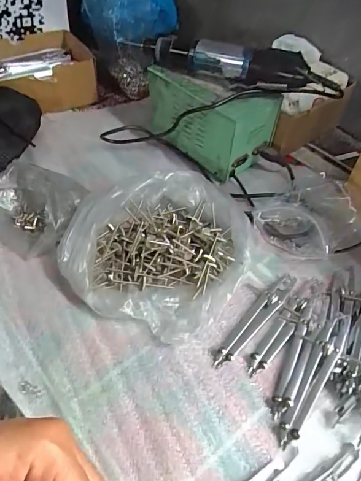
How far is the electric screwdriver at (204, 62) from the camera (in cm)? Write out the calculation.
Opposite edges: (122, 44), (310, 68)
Physical size across the view ~ 23.8 cm
Size in pixels = sqrt((310 - 122)**2 + (68 - 44)**2) = 190 px
Focal length ~ 380 px
Distance from the camera = focal length * physical size / size in pixels = 380 * 23.8 / 190 = 47.6 cm
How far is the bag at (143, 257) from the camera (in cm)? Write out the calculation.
Opposite edges: (76, 208), (236, 288)
Physical size across the view ~ 19.1 cm
Size in pixels = sqrt((236 - 76)**2 + (288 - 208)**2) = 179 px
Distance from the camera = focal length * physical size / size in pixels = 380 * 19.1 / 179 = 40.5 cm
